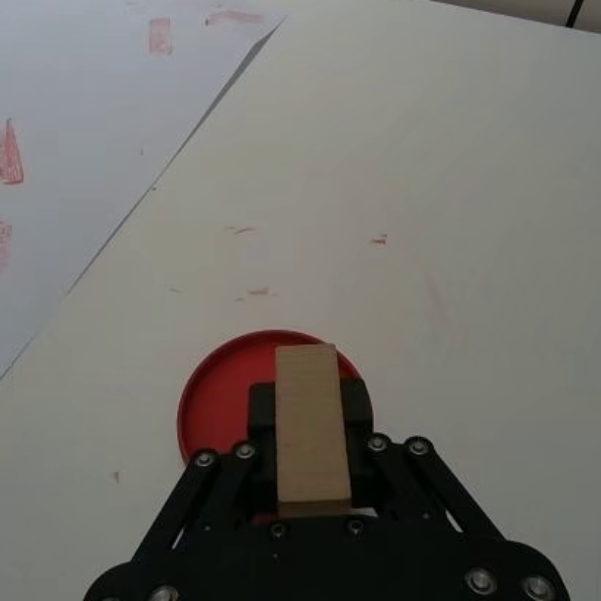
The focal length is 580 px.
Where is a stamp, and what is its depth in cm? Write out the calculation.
Pixel: (308, 403)
Edges: (276, 432), (343, 427)
Apparent size = sqrt((343 - 276)^2 + (432 - 427)^2) = 67 px
True size: about 1.7 cm
Depth = focal length * true size / apparent size = 580 * 1.7 / 67 = 14.7 cm
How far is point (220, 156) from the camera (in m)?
0.283
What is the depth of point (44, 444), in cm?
19.1
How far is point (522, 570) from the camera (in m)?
0.099
